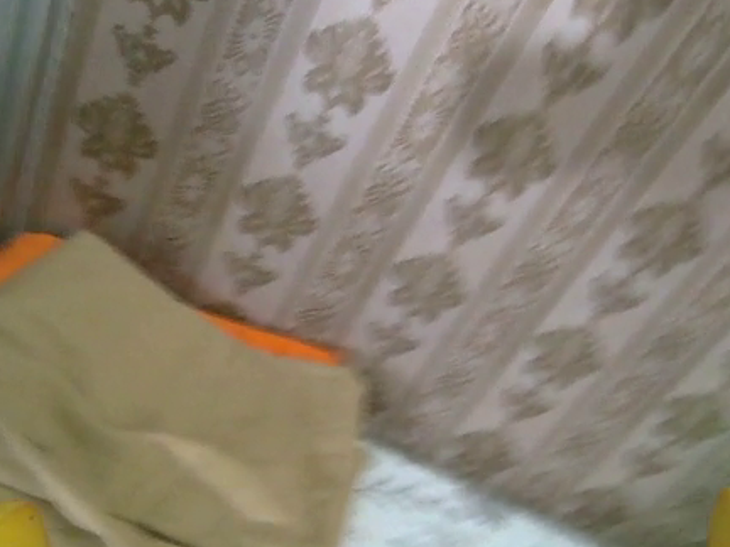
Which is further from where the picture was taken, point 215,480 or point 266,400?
point 266,400

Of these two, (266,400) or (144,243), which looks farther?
(144,243)

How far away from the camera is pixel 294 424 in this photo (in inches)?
18.82

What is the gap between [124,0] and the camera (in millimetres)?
472

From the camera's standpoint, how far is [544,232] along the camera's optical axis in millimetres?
530

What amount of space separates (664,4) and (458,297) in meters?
0.266

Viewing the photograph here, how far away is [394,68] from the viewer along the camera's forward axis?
480 mm

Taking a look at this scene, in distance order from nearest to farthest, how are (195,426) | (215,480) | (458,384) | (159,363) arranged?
(215,480) < (195,426) < (159,363) < (458,384)

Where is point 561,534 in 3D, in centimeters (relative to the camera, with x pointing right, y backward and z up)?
(19.3, -64.0, -25.7)

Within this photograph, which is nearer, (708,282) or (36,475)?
(36,475)

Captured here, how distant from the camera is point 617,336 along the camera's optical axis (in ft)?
1.869

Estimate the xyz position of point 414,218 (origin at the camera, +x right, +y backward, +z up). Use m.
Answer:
(0.040, -0.535, 0.044)

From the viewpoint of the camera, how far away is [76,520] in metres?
0.334

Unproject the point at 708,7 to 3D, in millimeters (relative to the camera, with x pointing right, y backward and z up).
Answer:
(230, -442, 178)

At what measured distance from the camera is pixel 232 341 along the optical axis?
546mm

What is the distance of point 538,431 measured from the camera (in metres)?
0.626

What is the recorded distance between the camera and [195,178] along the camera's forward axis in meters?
0.535

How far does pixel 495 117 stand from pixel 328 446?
10.61 inches

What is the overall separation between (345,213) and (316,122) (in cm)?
7.8

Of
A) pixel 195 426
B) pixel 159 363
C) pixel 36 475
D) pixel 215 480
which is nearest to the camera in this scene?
pixel 36 475

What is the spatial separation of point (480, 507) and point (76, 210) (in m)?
0.453

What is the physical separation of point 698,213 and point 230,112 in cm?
37.0

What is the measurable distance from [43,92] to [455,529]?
498 mm
